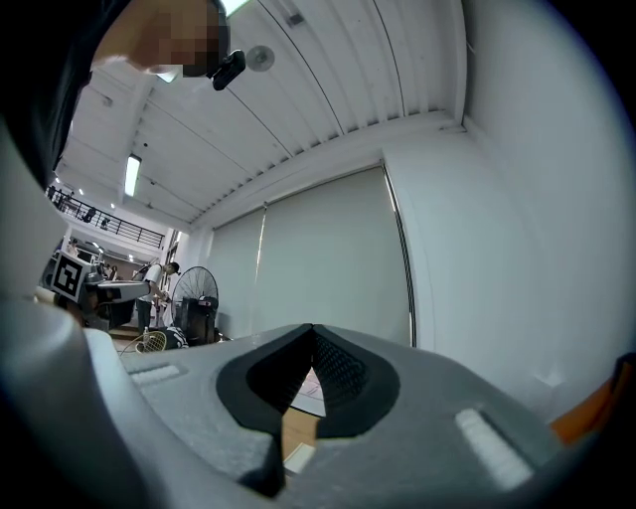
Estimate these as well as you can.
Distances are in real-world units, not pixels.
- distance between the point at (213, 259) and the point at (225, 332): 1.38 meters
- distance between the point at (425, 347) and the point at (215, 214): 3.43 meters
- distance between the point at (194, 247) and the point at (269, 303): 2.69 meters
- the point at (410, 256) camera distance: 1.02 meters
